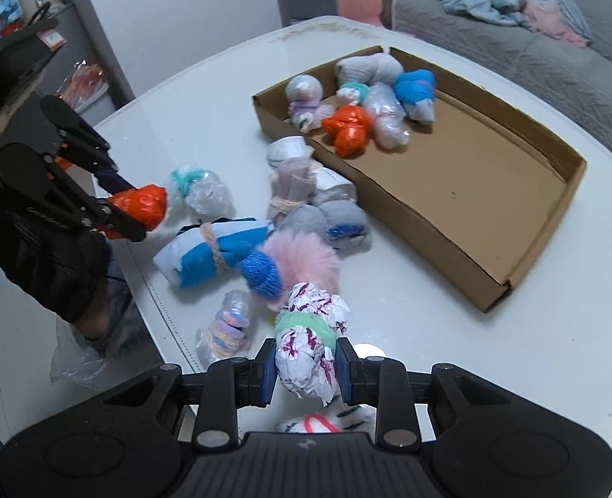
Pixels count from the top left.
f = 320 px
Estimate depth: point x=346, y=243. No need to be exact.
22 cm.
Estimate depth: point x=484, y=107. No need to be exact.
28 cm.
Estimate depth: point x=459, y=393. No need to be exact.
7 cm.
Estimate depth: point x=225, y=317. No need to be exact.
19 cm.
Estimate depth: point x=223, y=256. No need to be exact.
22 cm.
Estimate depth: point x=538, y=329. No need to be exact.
17 cm.
